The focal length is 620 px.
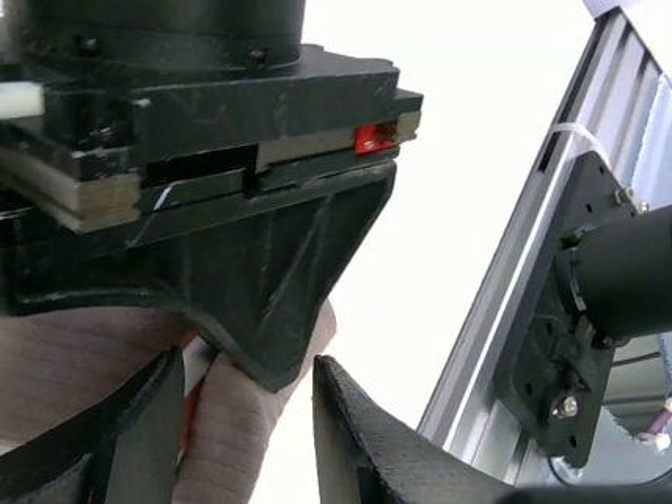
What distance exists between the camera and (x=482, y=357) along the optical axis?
29.8cm

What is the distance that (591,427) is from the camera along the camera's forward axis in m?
0.32

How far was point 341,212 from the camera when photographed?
156 millimetres

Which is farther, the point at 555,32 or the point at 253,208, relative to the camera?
the point at 555,32

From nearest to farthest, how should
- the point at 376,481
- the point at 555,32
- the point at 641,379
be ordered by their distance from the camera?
the point at 376,481 < the point at 641,379 < the point at 555,32

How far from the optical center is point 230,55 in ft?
0.34

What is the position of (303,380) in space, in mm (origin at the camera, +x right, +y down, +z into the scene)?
(-12, 48, 227)

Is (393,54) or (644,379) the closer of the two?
(393,54)

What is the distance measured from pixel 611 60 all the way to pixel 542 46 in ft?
0.32

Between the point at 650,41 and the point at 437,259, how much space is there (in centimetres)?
37.3

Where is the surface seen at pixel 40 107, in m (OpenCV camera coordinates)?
(-0.038, -0.019, 0.077)

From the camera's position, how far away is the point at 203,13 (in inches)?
3.84

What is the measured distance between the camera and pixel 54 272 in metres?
0.09

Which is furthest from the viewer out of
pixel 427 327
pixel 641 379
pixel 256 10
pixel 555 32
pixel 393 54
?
pixel 555 32

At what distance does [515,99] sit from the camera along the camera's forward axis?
0.39 meters

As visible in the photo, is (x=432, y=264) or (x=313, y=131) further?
(x=432, y=264)

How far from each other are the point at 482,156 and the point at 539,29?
14.6 centimetres

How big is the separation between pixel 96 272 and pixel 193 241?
0.082 feet

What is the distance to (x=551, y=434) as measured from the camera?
0.985 ft

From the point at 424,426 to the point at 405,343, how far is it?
3.6cm

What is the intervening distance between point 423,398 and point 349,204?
13.9cm

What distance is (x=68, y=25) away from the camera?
9.4cm

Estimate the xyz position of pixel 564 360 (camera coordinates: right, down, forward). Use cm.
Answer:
(11.5, 5.5, 32.0)
